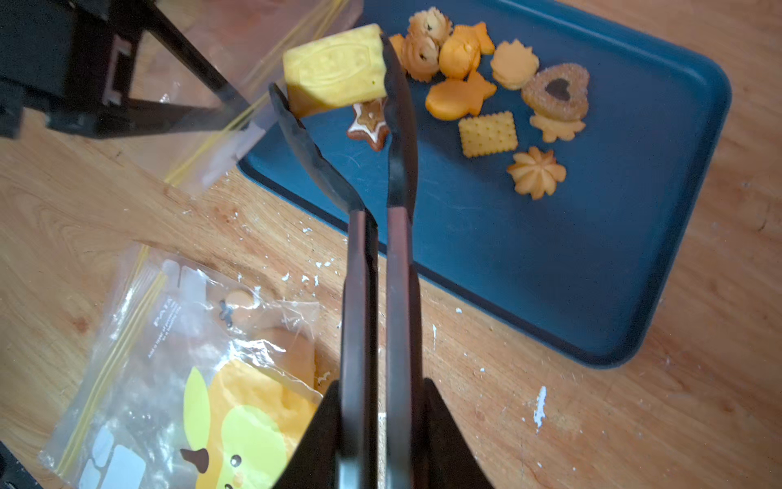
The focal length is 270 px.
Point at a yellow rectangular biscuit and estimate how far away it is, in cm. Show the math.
Pixel: (335, 68)
Edge pixels: (287, 83), (383, 59)
Apparent size = √((383 − 287)² + (83 − 59)²) = 99 px
True size ≈ 4.6 cm
Distance from the camera = focal length × true size ÷ apparent size = 270 × 4.6 ÷ 99 = 12.5 cm
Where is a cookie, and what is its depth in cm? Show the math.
Pixel: (555, 92)
Edge pixels: (554, 119), (556, 65)
Apparent size = √((556 − 554)² + (119 − 65)²) = 54 px
True size ≈ 4.5 cm
Distance from the camera = focal length × true size ÷ apparent size = 270 × 4.5 ÷ 54 = 22.5 cm
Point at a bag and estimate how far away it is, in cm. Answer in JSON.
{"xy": [194, 406], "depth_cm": 20.0}
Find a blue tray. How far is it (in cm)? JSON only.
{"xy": [563, 263], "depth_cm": 23.0}
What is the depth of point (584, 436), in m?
0.213
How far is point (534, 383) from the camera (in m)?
0.222
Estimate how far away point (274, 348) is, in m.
0.207
